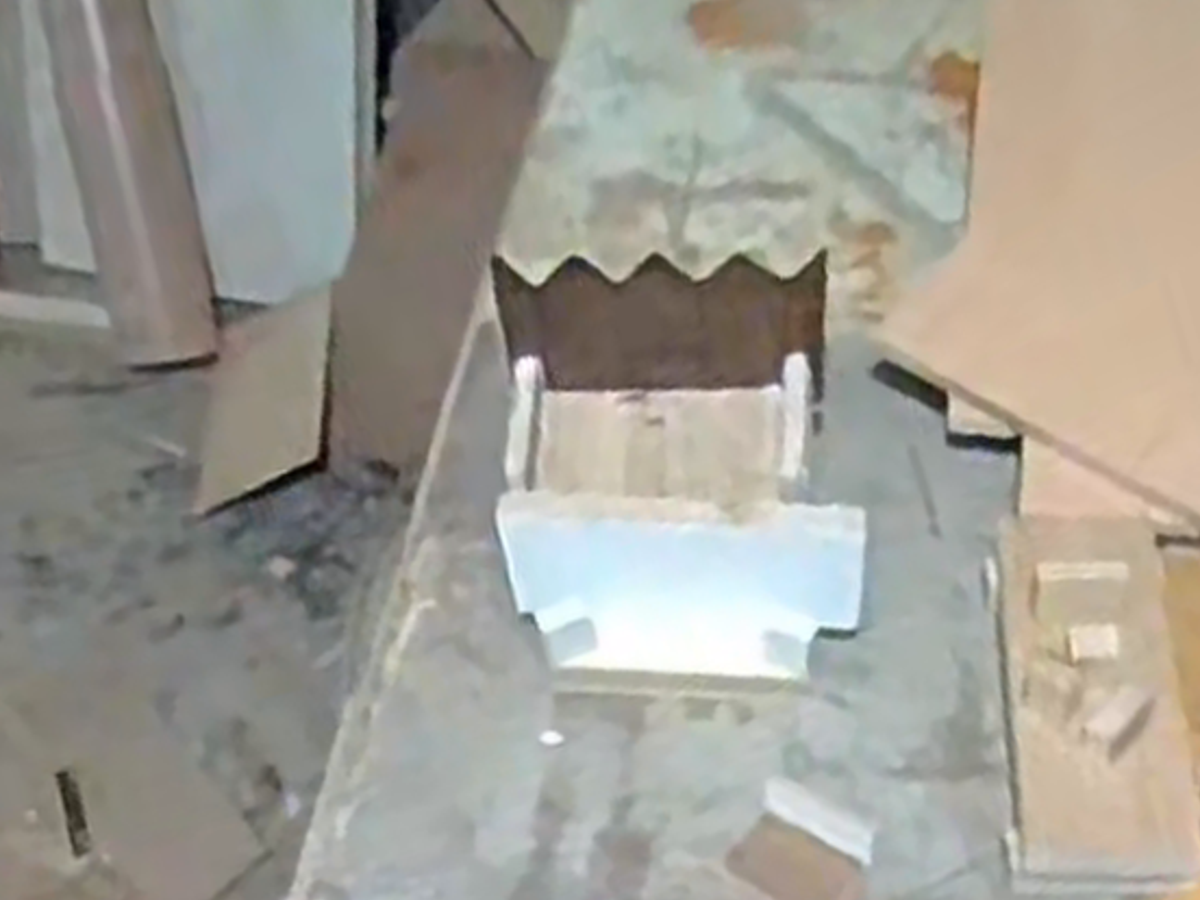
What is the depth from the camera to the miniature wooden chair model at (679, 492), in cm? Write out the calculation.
Edge pixels: (651, 255), (651, 683)
Physical span parallel to the image plane: about 16.6 cm
Span in pixels = 683 - 255 = 428 px
Focal length: about 1720 px
Distance = focal length * physical span / span in pixels = 1720 * 16.6 / 428 = 66.7 cm
